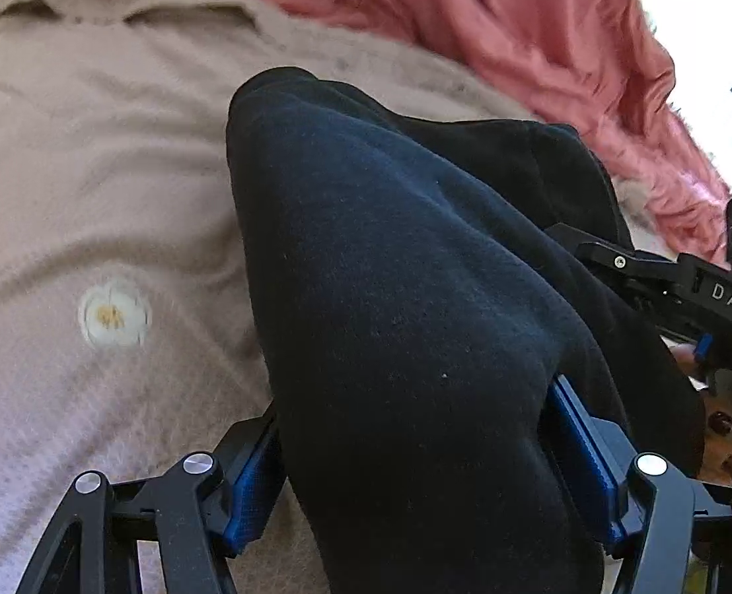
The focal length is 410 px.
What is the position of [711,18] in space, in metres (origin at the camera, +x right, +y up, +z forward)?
(2.126, 1.803, 1.392)

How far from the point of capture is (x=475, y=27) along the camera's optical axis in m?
0.43

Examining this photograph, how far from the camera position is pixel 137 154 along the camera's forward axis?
0.20 m

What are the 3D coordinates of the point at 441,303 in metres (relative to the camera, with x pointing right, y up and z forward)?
(0.018, -0.002, 0.098)

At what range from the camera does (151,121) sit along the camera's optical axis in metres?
0.22

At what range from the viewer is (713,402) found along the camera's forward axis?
139 mm

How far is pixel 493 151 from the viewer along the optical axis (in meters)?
0.20

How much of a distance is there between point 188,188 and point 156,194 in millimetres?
19

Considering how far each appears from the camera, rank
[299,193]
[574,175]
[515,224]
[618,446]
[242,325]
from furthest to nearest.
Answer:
1. [574,175]
2. [242,325]
3. [515,224]
4. [299,193]
5. [618,446]

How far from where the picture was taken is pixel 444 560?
73mm

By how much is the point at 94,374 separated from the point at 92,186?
105 millimetres

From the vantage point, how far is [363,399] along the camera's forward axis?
0.09 m

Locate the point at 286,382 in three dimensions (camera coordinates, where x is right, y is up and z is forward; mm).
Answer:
(-19, -20, 94)

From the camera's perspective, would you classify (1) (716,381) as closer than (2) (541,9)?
Yes

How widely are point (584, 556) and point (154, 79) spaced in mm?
348

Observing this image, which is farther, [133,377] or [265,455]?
[133,377]

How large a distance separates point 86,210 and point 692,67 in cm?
293.5

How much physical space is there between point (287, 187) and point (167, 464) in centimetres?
10.5

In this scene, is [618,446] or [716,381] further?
[716,381]

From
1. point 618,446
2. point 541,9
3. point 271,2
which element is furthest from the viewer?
point 541,9

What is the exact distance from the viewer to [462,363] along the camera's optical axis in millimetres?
88

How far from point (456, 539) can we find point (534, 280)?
0.253 ft

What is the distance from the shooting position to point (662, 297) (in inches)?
5.56
